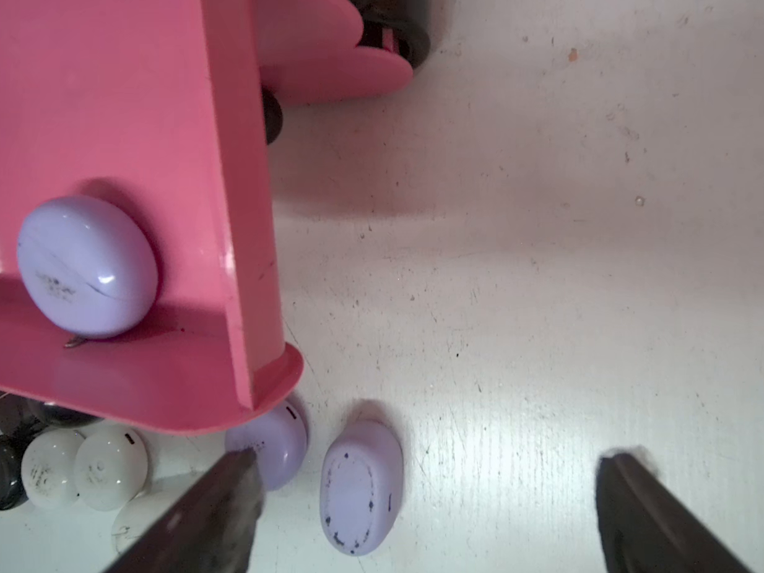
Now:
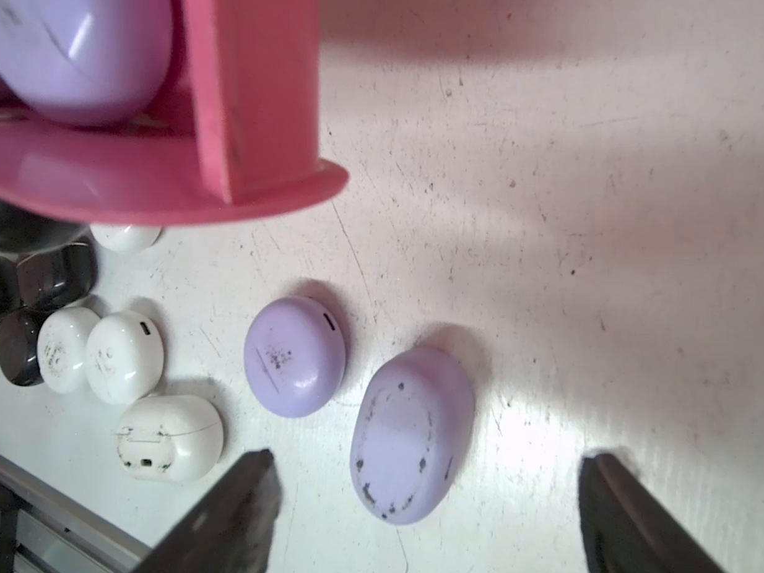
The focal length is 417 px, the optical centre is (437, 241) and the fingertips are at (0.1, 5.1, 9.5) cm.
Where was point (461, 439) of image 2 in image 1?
[397, 483]
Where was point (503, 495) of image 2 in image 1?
[430, 517]
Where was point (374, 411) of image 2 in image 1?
[330, 479]
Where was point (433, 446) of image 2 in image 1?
[376, 491]
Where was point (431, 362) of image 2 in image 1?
[367, 432]
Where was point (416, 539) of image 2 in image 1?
[374, 564]
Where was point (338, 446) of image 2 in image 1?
[308, 506]
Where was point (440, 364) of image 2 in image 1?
[375, 432]
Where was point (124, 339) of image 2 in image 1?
[111, 451]
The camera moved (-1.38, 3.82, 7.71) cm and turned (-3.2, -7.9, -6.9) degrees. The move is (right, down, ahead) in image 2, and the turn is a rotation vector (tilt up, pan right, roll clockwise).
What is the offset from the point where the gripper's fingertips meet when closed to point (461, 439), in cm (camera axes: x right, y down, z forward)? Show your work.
Same point in image 1: (397, 483)
Lens distortion: small
Corrected for the turn = (397, 483) rotated by (3.2, 7.9, 6.9) degrees = (429, 448)
Parallax in x = 429 - 461 = -32 px
Pixels from centre = 429 - 437 = -8 px
Depth = (focal length * move right - pixels from centre * move ahead) / parallax = (417 * (-1.38) - (-8) * 7.71) / (-32) = (-575.46 - (-61.68)) / (-32) = -513.78 / (-32) = 16.1 cm
Right of the camera: about 0.9 cm
Down from the camera: about 7.1 cm
From the fingertips = (right, down, depth) - fingertips = (0.9, 7.1, 16.1) - (0.1, 5.1, 9.5) = (0.8, 2.0, 6.6) cm
Between the fingers? no
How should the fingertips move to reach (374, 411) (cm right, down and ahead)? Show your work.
Same point in image 1: (330, 479)
Lens distortion: small, but non-square pixels can throw off triangulation
Depth: about 15.5 cm
Right of the camera: about -2.3 cm
Down from the camera: about 5.9 cm
From the fingertips = (right, down, depth) - fingertips = (-2.3, 5.9, 15.5) - (0.1, 5.1, 9.5) = (-2.4, 0.8, 6.0) cm
Between the fingers? no
